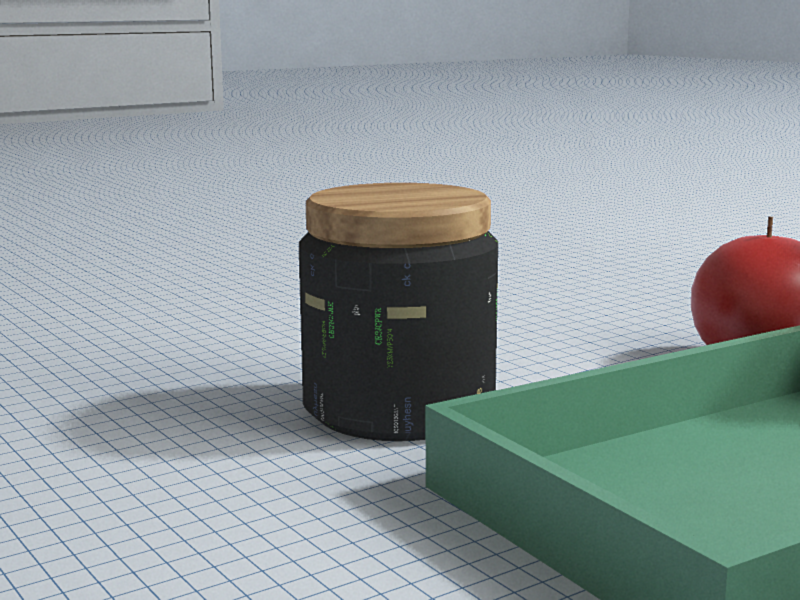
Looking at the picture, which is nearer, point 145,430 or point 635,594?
point 635,594

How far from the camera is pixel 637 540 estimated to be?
0.34 meters

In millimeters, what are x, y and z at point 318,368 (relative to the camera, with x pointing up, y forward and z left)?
(-29, 488, 34)

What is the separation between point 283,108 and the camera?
6.513ft

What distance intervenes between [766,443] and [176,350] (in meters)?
0.30

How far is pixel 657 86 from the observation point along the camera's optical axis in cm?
243.6

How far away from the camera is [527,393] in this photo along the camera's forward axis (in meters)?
0.45

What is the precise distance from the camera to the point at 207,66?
1912 mm

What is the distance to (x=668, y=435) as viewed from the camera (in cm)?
48.2

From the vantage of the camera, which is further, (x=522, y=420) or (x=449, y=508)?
(x=522, y=420)

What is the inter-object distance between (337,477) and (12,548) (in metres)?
0.12

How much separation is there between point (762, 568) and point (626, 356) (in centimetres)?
28.8

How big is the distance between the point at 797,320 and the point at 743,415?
66 mm

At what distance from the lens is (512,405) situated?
44.6cm

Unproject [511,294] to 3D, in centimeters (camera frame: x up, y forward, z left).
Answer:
(0.3, 72.6, -7.0)

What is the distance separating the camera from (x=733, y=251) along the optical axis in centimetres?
56.1

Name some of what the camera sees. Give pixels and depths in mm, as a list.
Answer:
- jar [395, 304]: 464 mm

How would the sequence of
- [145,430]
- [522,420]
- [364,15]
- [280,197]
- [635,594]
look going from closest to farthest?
1. [635,594]
2. [522,420]
3. [145,430]
4. [280,197]
5. [364,15]
